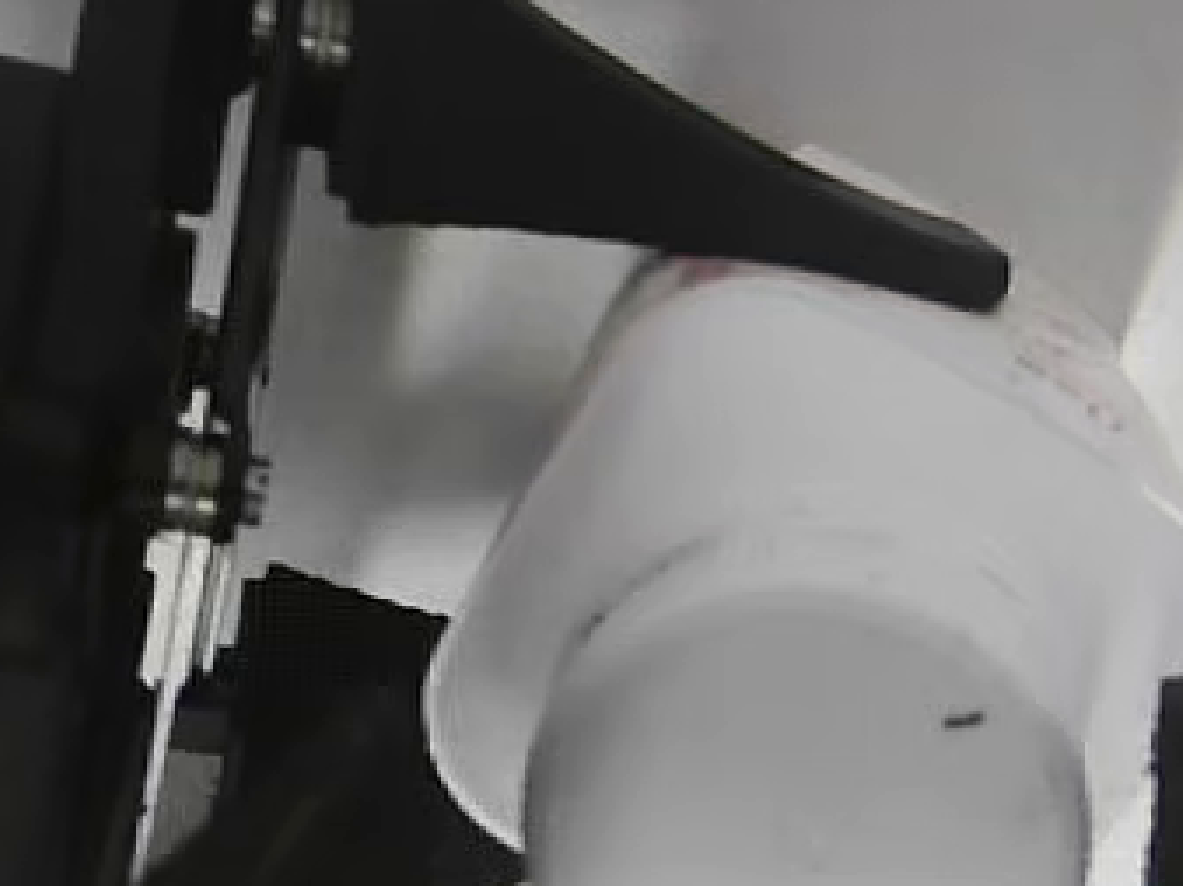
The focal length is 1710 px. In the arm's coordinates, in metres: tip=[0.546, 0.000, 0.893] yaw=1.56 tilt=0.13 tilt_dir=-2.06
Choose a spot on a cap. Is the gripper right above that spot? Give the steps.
Cap: at (810, 845)
Spot straight below the gripper: (793, 815)
Gap right in the image ≈ 0.003 m
Gap up in the image ≈ 0.003 m
Image right, in the arm's axes = (cos(yaw), sin(yaw)) = (cos(1.56), sin(1.56)) = (0.011, 1.000)
Image up, in the arm's axes = (-sin(yaw), cos(yaw)) = (-1.000, 0.011)
Move = gap right · image right + gap up · image up = 0.003 · (0.011, 1.000) + 0.003 · (-1.000, 0.011) = (-0.003, 0.003) m
Goal = tip + move = (0.546, 0.000) + (-0.003, 0.003) = (0.543, 0.003) m
Distance to move = √((-0.003)² + 0.003²) = 0.004 m
Lined up (within 0.02 m)? 0.004 < 0.02, so yes
